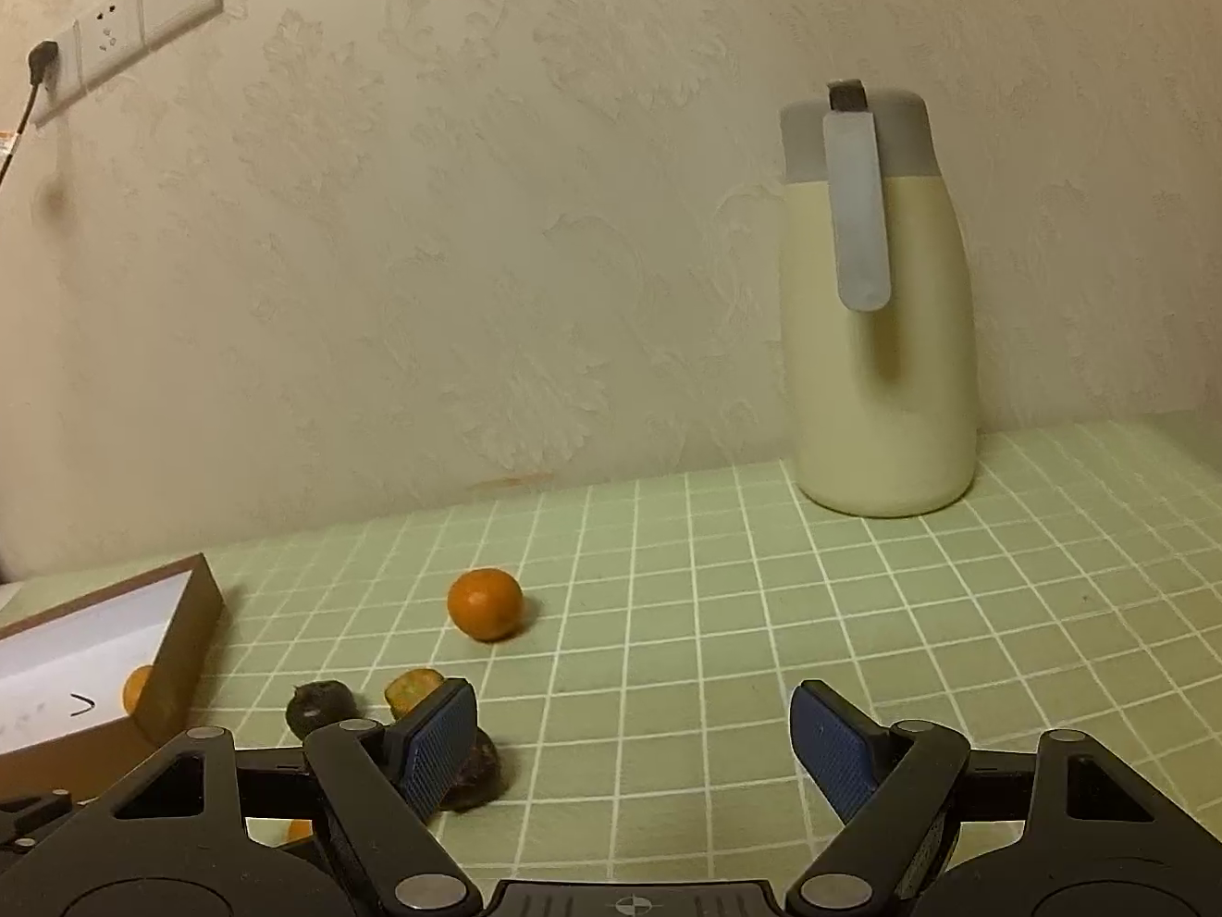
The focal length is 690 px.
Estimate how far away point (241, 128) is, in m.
0.441
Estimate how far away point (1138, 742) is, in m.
0.227
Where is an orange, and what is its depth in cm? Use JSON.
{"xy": [483, 602], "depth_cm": 37.2}
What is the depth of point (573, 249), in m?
0.495
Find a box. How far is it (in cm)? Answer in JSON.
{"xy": [61, 698], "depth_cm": 38.4}
